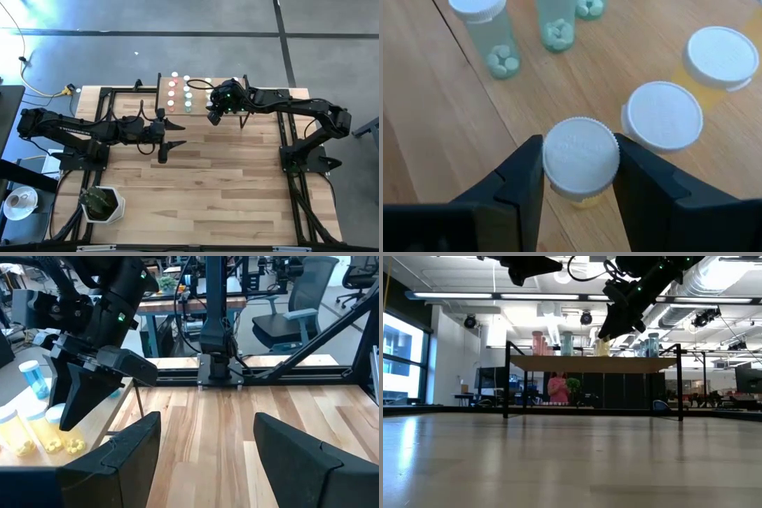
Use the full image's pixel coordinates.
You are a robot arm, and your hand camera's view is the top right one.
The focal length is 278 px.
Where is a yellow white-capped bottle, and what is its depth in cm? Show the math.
Location: (583, 195)
Edge pixels: (566, 120), (597, 195)
Size in the image = √((597 − 566)² + (195 − 120)²) = 81 px
Physical size ≈ 2.6 cm
Depth = focal length × physical size ÷ size in the image = 278 × 2.6 ÷ 81 = 8.9 cm
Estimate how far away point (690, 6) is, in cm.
19.7
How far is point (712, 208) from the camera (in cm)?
4.7
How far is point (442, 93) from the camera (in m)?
0.346
